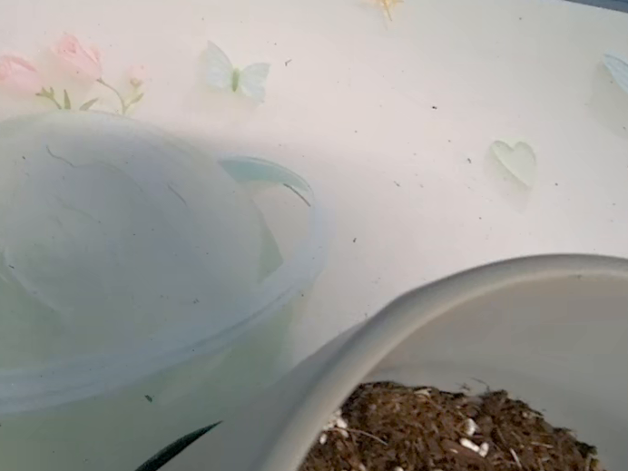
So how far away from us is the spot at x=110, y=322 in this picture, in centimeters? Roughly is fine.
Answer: The depth is 26 centimeters.
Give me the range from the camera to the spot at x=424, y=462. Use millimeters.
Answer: 177 millimeters or so.
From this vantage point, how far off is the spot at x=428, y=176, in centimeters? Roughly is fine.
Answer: Around 41 centimeters.
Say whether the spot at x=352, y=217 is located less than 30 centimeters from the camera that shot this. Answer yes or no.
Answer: No
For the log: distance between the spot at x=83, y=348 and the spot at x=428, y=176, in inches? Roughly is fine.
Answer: My estimate is 9 inches.
